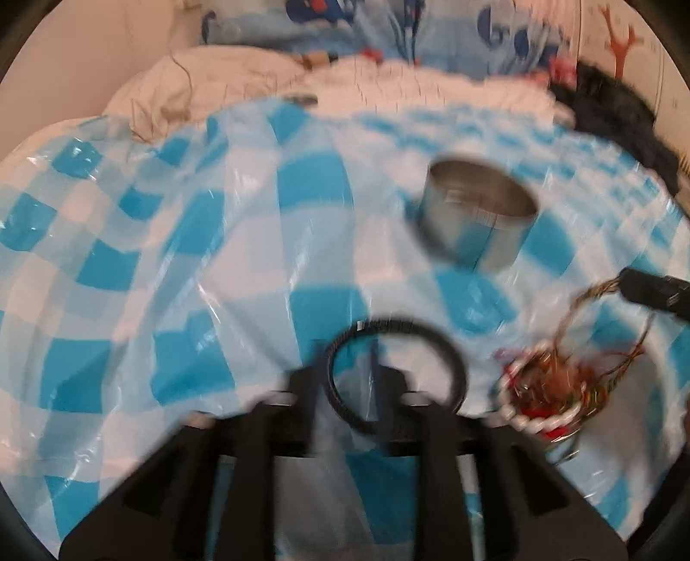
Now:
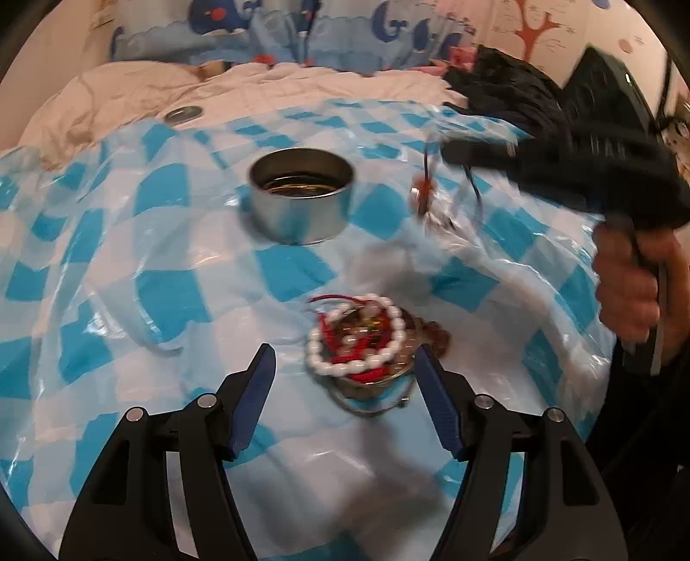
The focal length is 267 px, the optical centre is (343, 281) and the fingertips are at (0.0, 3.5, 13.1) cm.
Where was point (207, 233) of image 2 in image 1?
[373, 240]
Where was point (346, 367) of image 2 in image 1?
[542, 424]
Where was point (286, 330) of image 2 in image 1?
[473, 374]
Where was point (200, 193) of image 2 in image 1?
[362, 192]
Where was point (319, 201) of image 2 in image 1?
[503, 226]
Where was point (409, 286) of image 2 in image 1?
[579, 333]
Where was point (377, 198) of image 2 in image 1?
[544, 227]
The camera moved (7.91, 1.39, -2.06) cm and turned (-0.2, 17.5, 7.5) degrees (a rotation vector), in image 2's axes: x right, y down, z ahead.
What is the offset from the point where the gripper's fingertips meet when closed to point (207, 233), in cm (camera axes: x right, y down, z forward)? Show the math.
Match in image 1: (373, 240)
Lens distortion: too large to triangulate
Estimated depth ≈ 21.0 cm
Right of the camera ≈ -11.9 cm
Down from the camera ≈ -4.3 cm
Offset = (right, down, depth) - fingertips = (-11.9, -4.3, 21.0) - (0.0, 3.5, 13.1) = (-11.9, -7.8, 7.9) cm
If I closed now, would that point be between the fingertips? no
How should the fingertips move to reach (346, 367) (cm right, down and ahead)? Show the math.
Match in image 1: (542, 424)
Lens distortion: too large to triangulate
Estimated depth ≈ 14.4 cm
Right of the camera ≈ 0.2 cm
Down from the camera ≈ 4.8 cm
Offset = (right, down, depth) - fingertips = (0.2, 4.8, 14.4) - (0.0, 3.5, 13.1) = (0.2, 1.3, 1.3) cm
If I closed now, would that point be between the fingertips? maybe
